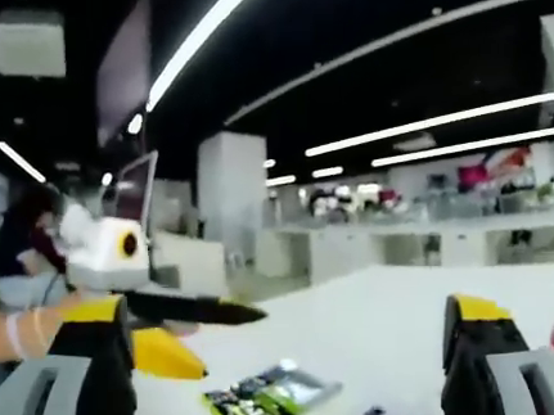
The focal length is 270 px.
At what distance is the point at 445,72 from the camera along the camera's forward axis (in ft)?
9.09

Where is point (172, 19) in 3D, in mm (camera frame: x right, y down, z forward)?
(-1023, -1746, 2005)

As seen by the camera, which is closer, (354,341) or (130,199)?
(354,341)

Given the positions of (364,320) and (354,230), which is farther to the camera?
(354,230)

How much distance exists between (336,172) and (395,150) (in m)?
1.31

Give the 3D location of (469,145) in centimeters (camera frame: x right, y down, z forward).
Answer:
(361.7, -108.6, 410.8)

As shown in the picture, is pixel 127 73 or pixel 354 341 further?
pixel 127 73

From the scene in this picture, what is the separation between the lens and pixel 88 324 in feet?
0.25

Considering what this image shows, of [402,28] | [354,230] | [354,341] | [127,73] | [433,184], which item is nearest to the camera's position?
[354,341]

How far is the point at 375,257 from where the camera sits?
275.0cm

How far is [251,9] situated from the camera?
2.13 m

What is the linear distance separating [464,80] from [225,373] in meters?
4.14

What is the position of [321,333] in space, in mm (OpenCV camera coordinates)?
(88, 257, 508)

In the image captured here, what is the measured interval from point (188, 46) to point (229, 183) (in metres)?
2.62

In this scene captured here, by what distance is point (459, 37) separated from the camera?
6.747 ft

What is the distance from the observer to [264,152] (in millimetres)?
5017

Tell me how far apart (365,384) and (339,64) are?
3131 mm

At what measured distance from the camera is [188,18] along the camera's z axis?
2026 millimetres

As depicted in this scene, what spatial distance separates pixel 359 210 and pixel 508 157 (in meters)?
3.02

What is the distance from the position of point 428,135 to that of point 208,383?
544.4 centimetres

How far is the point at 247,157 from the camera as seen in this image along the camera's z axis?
4.82 meters

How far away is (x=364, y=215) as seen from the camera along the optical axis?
4853mm

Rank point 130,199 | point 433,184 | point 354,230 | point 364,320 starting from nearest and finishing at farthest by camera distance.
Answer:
point 364,320
point 130,199
point 354,230
point 433,184
